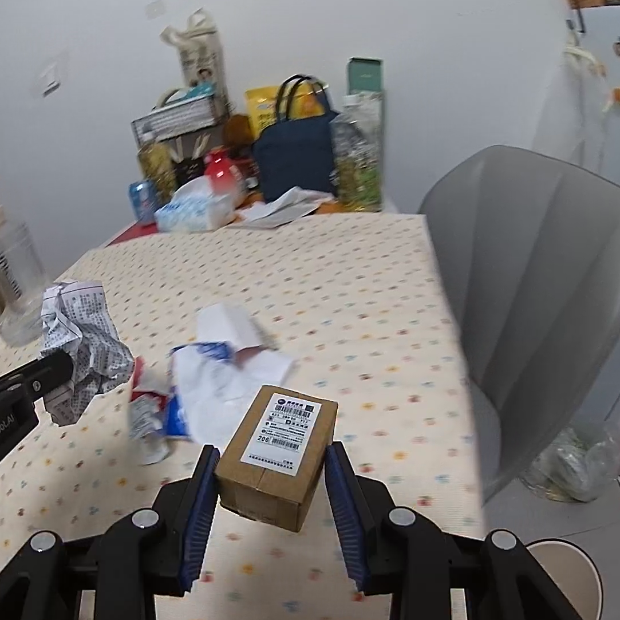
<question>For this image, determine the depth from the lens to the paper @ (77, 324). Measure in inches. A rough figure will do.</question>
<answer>Looks like 7 inches.</answer>
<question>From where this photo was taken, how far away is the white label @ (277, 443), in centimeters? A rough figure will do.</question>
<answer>The camera is 12 centimeters from the white label @ (277, 443).</answer>
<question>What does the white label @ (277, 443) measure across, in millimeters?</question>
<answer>About 18 millimeters.</answer>
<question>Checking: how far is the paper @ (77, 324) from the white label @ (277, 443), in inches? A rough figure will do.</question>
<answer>Best guess: 6 inches.</answer>
